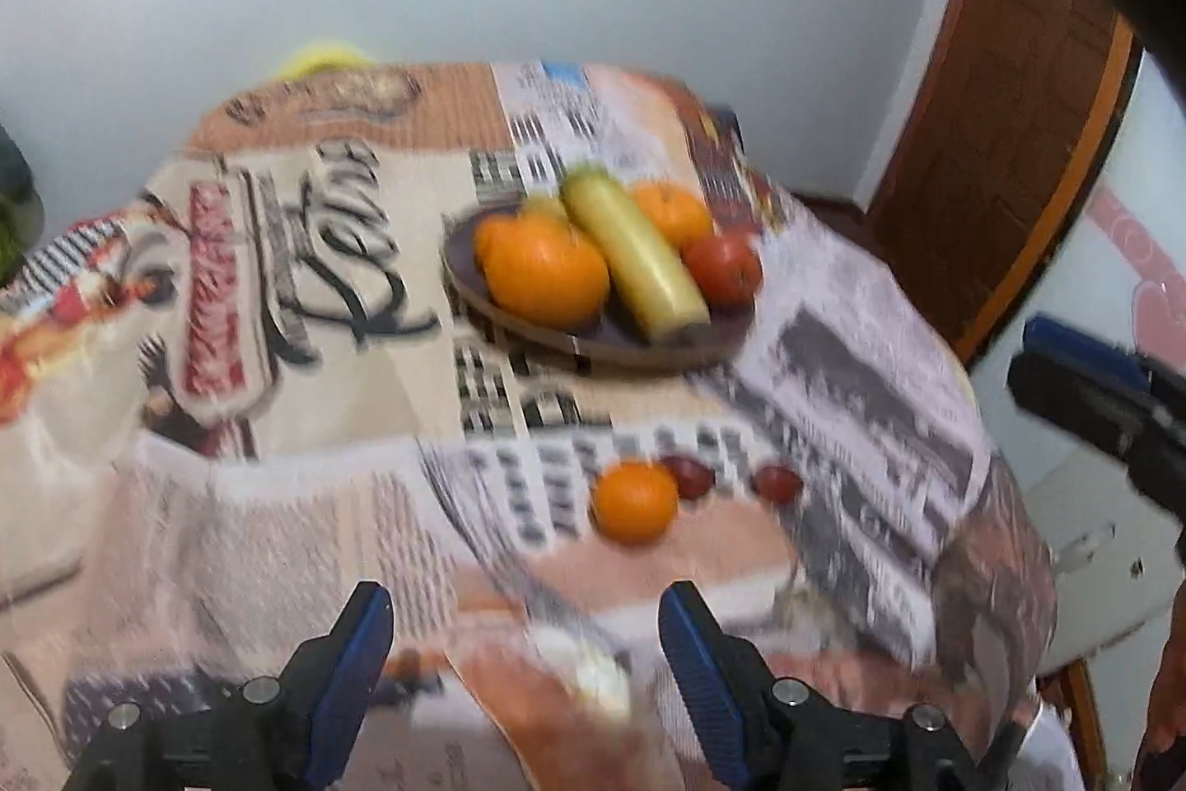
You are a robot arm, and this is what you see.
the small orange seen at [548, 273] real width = 61 millimetres
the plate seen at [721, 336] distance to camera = 259 millimetres
